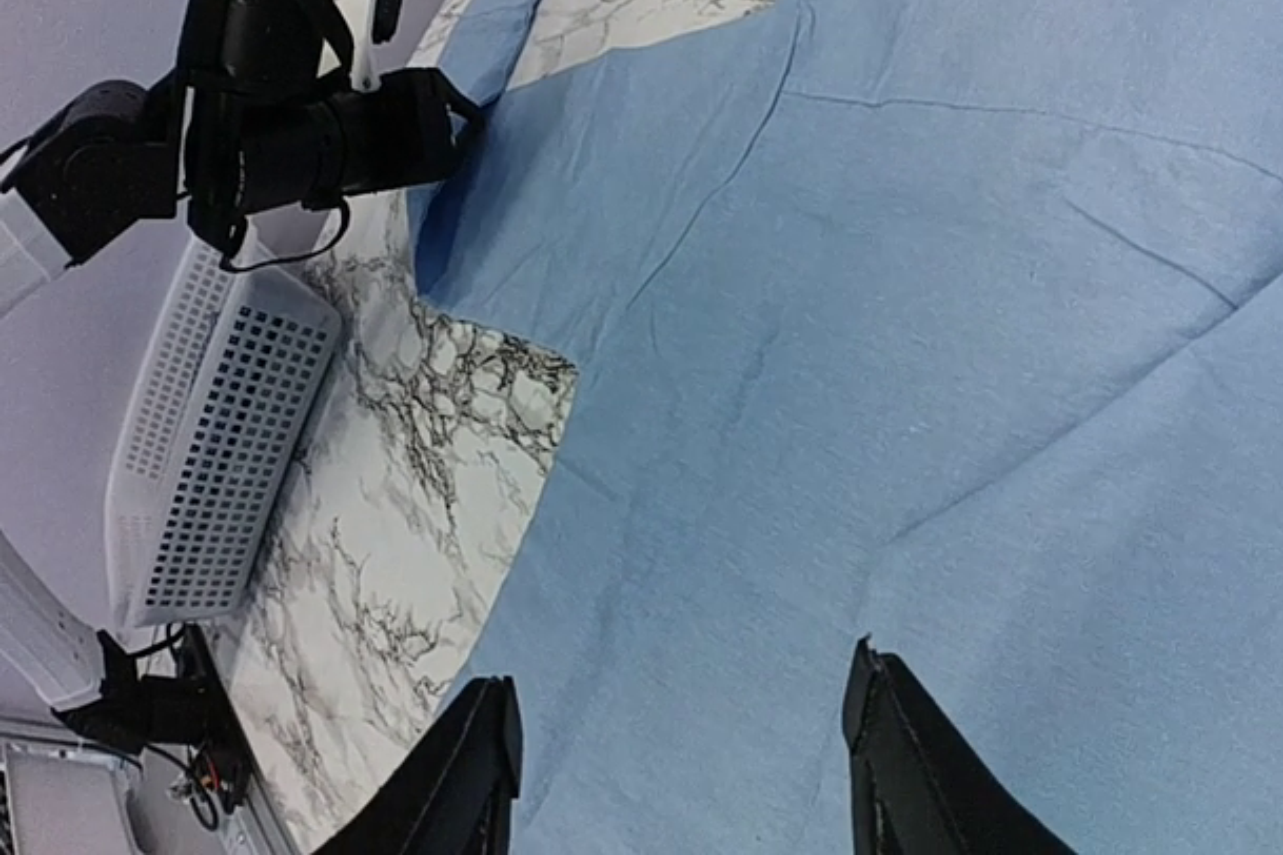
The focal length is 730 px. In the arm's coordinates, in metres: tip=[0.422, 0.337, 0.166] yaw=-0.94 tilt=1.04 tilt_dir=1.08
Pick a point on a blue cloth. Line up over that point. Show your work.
Blue cloth: at (934, 266)
Spot straight below the gripper: (940, 665)
Gap right in the image ≈ 0.016 m
Gap up in the image ≈ 0.139 m
Image right, in the arm's axes = (cos(yaw), sin(yaw)) = (cos(-0.94), sin(-0.94)) = (0.590, -0.808)
Image up, in the arm's axes = (-sin(yaw), cos(yaw)) = (0.808, 0.590)
Move = gap right · image right + gap up · image up = 0.016 · (0.590, -0.808) + 0.139 · (0.808, 0.590) = (0.122, 0.069) m
New position = tip + move = (0.422, 0.337) + (0.122, 0.069) = (0.544, 0.406) m
Distance to move = √(0.122² + 0.069²) = 0.140 m
Lined up before the move (within 0.02 m)? 0.140 ≥ 0.02, so no
